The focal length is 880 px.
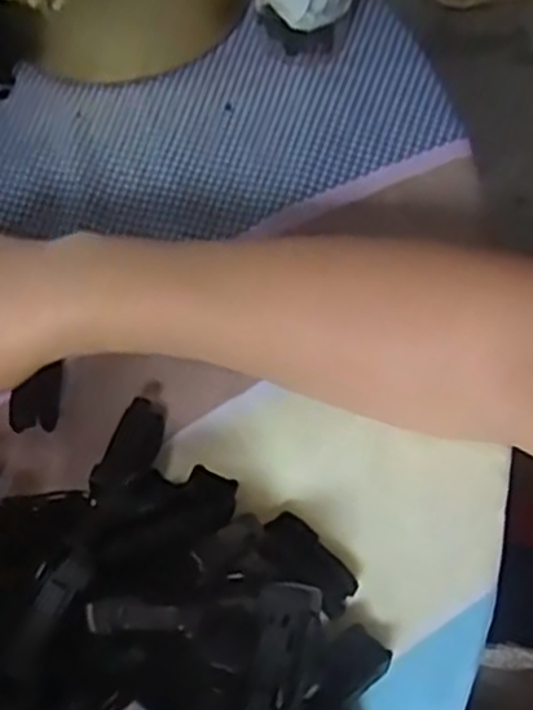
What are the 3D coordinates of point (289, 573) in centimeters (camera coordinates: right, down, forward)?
(0.9, 9.0, 35.0)

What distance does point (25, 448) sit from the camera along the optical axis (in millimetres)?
400

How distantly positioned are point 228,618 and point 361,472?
0.101 metres

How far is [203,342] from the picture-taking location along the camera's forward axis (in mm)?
365

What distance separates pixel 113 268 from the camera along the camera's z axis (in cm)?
35.7

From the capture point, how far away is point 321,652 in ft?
1.057

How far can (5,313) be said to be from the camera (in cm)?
34.5

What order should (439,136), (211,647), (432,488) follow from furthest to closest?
(439,136) → (432,488) → (211,647)

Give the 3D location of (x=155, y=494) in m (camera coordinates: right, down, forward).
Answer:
(-0.044, 0.056, 0.342)

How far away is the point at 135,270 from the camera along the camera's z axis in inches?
14.06

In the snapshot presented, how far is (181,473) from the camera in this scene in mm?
387

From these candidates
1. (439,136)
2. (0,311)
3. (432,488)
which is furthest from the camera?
(439,136)

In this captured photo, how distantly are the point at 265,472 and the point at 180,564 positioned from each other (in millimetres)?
87

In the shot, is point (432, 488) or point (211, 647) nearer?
point (211, 647)

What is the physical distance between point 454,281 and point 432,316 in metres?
0.015

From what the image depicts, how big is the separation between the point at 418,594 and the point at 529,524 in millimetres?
322

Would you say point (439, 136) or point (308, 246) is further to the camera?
point (439, 136)

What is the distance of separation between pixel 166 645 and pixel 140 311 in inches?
5.26

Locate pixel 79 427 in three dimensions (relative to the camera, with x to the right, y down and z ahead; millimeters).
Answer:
(-88, 35, 411)

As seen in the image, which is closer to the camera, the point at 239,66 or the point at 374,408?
the point at 374,408

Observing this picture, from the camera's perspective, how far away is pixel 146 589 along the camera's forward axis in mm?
294

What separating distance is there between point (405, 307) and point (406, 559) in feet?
0.339

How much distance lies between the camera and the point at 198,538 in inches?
12.63
